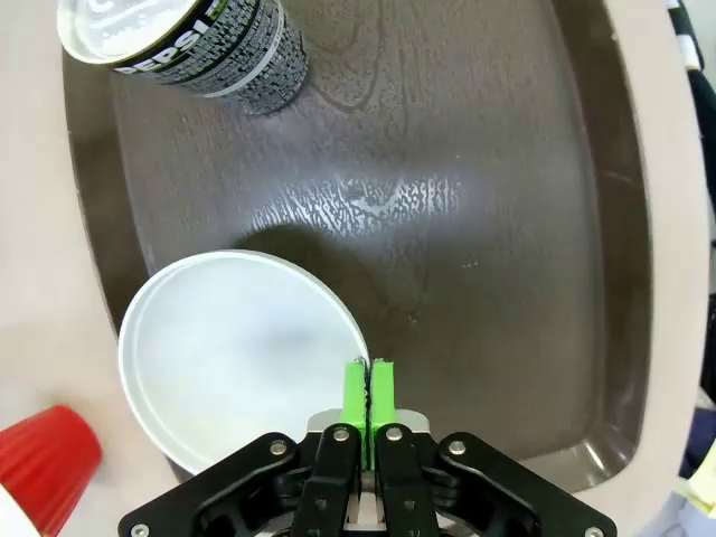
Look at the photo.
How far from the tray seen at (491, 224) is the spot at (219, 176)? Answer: 14.0 cm.
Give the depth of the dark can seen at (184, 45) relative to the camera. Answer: 8.0 cm.
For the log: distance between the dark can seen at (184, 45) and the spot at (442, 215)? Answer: 14.2 cm.
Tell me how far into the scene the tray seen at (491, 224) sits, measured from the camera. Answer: 19.3 cm.
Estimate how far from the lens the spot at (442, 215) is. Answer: 19.4 cm.
